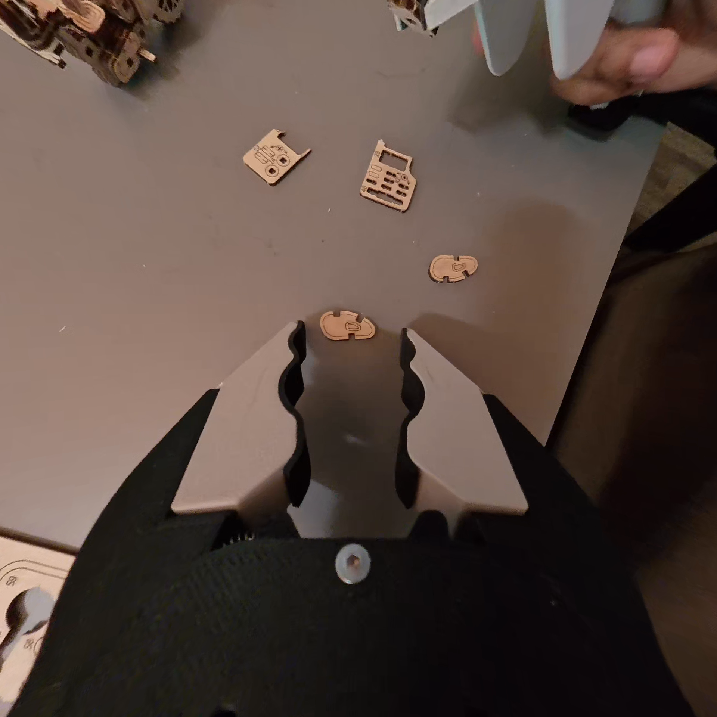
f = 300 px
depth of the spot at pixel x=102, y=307 15 cm
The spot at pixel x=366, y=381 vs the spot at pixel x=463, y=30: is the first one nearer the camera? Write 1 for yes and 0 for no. 1
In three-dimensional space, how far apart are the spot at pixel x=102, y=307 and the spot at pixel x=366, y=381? 13 cm
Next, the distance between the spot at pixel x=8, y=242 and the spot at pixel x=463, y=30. 29 cm
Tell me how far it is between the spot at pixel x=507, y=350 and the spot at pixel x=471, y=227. 7 cm
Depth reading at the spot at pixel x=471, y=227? 18 cm
